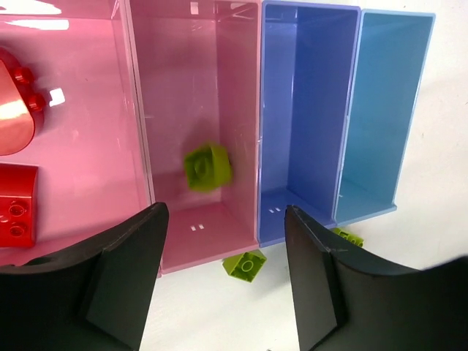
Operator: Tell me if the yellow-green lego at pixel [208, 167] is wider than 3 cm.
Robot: yes
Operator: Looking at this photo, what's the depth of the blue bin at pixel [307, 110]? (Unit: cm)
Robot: 25.3 cm
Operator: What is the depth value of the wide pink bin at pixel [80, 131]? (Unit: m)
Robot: 0.209 m
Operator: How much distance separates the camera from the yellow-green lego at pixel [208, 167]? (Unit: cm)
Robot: 24.0 cm
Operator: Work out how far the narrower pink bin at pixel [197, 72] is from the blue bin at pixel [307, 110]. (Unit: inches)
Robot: 3.9 in
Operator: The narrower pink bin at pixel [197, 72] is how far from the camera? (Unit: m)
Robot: 0.227 m
